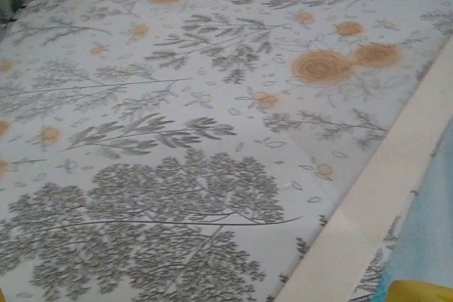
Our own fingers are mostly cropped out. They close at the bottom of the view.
| the fern-printed table cover at pixel column 141, row 163 distance along gripper axis | 13.5cm |
| gripper lateral delta to the fern-printed table cover at pixel column 141, row 163 | 3.0cm to the left |
